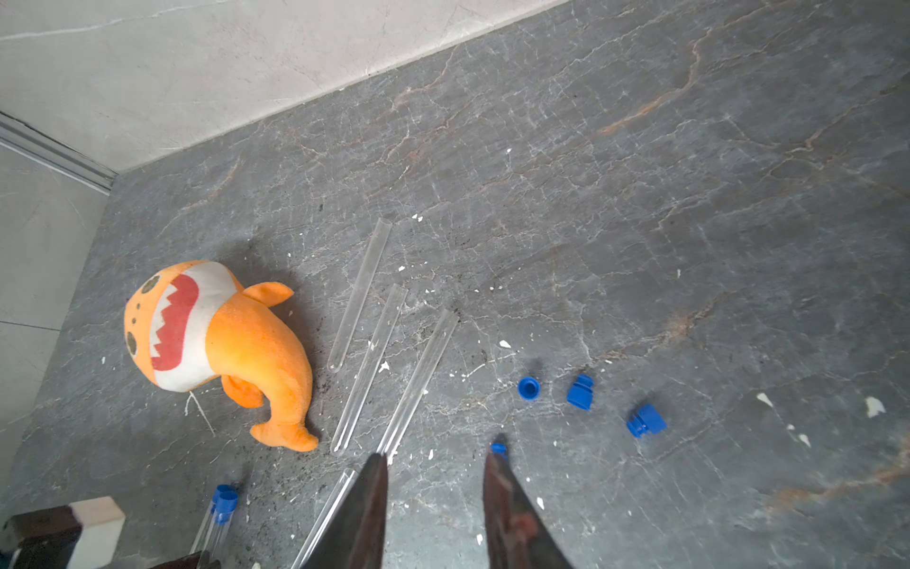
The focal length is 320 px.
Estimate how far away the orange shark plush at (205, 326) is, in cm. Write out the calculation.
Physical span ≈ 18.6 cm
Edge pixels: (138, 290), (311, 385)
Apparent span = sqrt((311 - 138)^2 + (385 - 290)^2) = 197 px
Depth = focal length * physical span / apparent span = 320 * 18.6 / 197 = 30.2 cm
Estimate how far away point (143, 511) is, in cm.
34.4
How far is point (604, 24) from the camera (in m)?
0.311
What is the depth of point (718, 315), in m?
0.215
